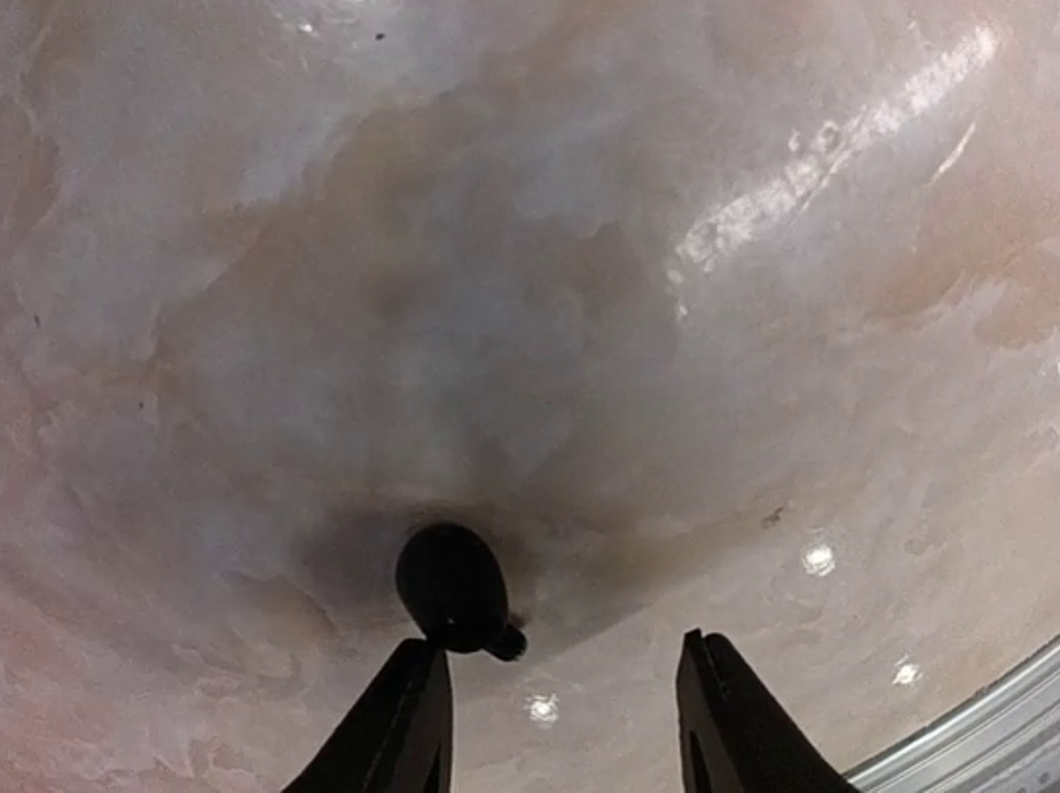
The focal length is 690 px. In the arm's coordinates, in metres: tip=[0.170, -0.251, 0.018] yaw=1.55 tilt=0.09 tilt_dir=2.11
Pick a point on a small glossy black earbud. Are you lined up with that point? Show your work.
Small glossy black earbud: pixel (449, 582)
Spot straight below the gripper: (555, 605)
Gap right in the image ≈ -0.015 m
Gap up in the image ≈ 0.014 m
Image right, in the arm's axes = (cos(yaw), sin(yaw)) = (cos(1.55), sin(1.55)) = (0.021, 1.000)
Image up, in the arm's axes = (-sin(yaw), cos(yaw)) = (-1.000, 0.021)
Move = gap right * image right + gap up * image up = -0.015 * (0.021, 1.000) + 0.014 * (-1.000, 0.021) = (-0.014, -0.015) m
New position = tip + move = (0.170, -0.251) + (-0.014, -0.015) = (0.156, -0.266) m
Distance to move = sqrt((-0.014)^2 + (-0.015)^2) = 0.021 m
Lined up (within 0.02 m)? 0.021 >= 0.02, so no
